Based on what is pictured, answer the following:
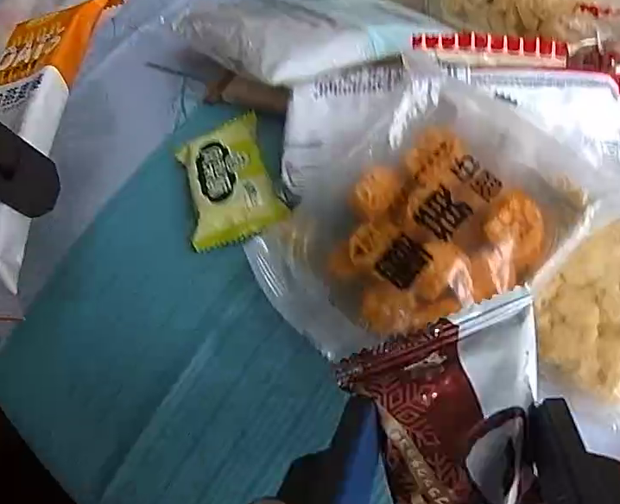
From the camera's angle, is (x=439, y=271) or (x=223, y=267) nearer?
(x=439, y=271)

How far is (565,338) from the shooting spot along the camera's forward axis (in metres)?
0.17

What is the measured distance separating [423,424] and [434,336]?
2.0 centimetres

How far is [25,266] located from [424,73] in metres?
0.26

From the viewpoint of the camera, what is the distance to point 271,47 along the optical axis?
9.17 inches

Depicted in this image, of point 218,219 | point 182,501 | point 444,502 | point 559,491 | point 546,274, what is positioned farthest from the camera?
point 218,219

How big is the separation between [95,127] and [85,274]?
12.0 centimetres

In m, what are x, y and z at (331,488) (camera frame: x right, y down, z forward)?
(0.002, 0.039, 0.082)

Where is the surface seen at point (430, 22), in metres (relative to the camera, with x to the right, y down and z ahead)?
(0.060, -0.126, 0.264)

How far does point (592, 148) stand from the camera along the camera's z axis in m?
0.19

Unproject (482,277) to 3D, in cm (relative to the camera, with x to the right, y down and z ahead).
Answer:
(5.5, 0.8, 16.1)

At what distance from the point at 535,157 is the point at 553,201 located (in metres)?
0.02

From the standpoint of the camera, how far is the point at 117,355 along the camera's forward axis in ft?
0.81

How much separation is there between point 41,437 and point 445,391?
0.728 ft

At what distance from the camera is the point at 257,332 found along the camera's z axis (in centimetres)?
23.1

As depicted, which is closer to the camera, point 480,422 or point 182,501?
point 480,422

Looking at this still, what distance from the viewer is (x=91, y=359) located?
0.25 metres

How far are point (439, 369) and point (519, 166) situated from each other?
0.09 m

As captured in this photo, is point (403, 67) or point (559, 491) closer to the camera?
point (559, 491)

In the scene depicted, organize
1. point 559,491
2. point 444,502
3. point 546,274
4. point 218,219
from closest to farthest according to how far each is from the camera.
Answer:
point 559,491 → point 444,502 → point 546,274 → point 218,219

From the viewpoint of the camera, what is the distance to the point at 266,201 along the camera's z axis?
0.824 feet

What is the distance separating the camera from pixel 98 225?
29.4 centimetres

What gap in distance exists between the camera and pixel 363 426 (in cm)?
10.3
